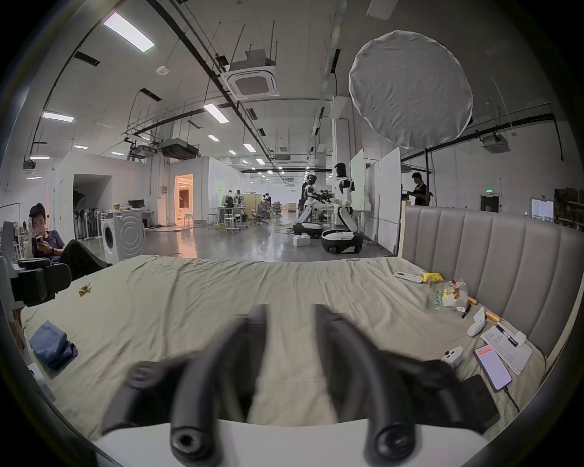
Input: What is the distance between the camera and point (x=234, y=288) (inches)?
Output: Roughly 26.5 inches
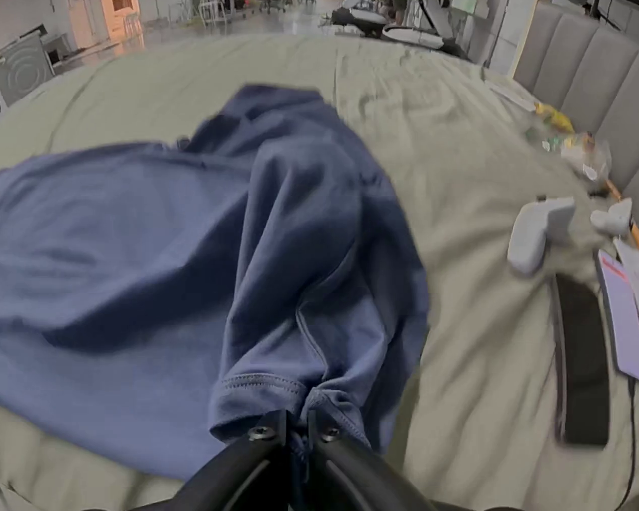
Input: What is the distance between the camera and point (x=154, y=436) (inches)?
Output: Roughly 4.8 inches
